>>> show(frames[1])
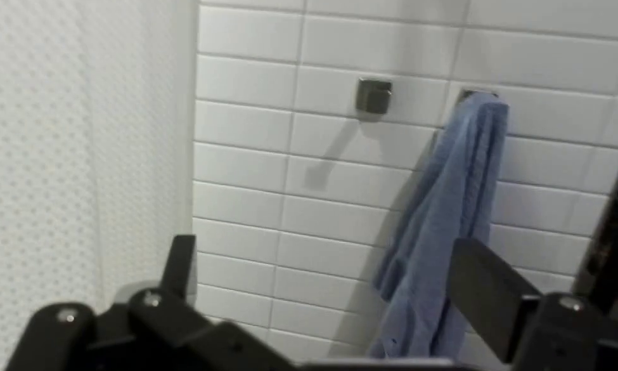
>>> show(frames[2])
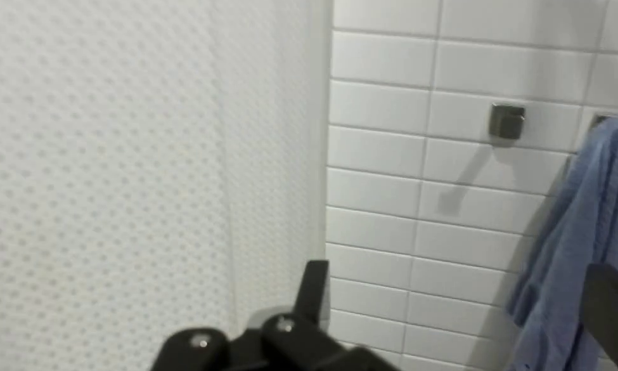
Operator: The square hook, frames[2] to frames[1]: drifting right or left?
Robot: left
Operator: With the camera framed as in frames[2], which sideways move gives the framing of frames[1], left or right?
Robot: right
